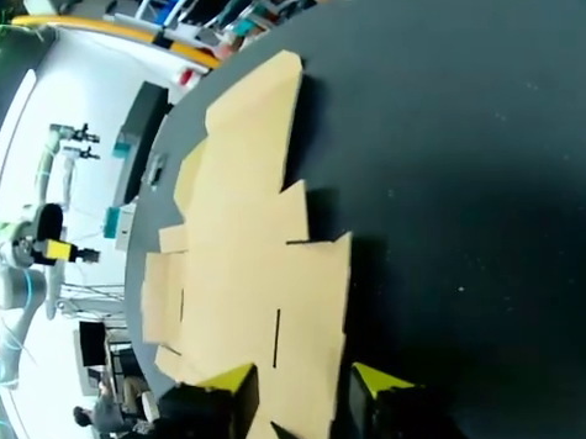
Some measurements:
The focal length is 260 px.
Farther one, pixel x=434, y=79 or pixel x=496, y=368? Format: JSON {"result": "pixel x=434, y=79"}
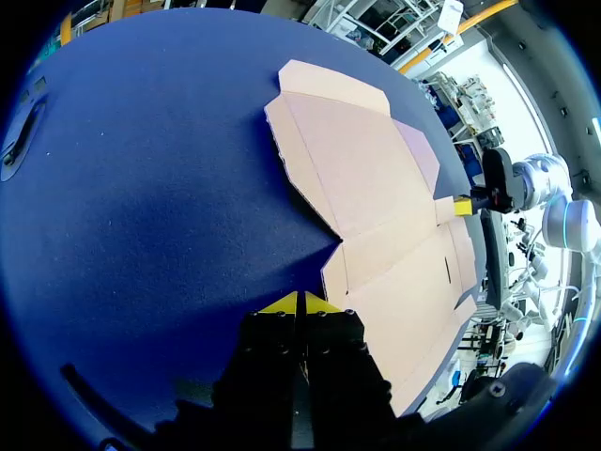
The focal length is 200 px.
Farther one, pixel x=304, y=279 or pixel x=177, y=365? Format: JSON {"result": "pixel x=304, y=279"}
